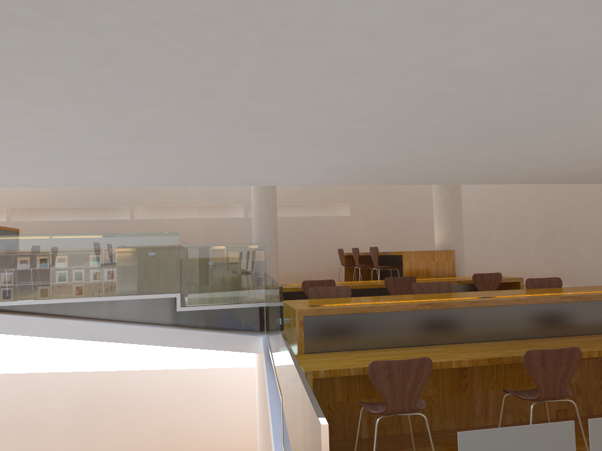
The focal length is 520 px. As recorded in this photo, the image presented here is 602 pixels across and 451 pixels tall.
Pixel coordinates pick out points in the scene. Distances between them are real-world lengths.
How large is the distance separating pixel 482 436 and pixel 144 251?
529 cm

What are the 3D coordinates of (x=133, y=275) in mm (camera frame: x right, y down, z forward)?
(-2055, 615, 6383)

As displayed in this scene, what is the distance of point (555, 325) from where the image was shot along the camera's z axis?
4.05m

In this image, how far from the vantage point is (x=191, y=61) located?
63 centimetres

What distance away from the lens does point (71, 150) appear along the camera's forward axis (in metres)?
1.12

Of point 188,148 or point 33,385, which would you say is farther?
point 33,385

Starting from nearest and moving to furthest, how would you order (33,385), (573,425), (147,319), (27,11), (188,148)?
(27,11) → (188,148) → (573,425) → (147,319) → (33,385)

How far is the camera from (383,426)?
3.70 metres

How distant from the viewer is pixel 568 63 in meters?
0.68

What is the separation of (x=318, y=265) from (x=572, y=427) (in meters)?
8.80

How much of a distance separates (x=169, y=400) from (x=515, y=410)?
763 centimetres

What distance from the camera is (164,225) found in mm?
10175

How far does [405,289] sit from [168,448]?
6.45 metres

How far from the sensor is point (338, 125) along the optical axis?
3.20ft

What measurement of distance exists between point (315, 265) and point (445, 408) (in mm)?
6933

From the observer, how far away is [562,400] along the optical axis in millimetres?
3209

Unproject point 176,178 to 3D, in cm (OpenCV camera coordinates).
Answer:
(-38, -14, 157)

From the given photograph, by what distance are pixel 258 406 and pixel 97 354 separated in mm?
3499

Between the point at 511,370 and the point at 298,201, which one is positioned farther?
the point at 298,201

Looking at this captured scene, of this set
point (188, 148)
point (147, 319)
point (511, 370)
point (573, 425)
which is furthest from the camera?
point (147, 319)

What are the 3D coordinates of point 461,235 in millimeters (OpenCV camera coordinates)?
(2419, 146, 7845)

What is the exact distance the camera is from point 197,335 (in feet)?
21.3

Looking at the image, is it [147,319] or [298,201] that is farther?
[298,201]
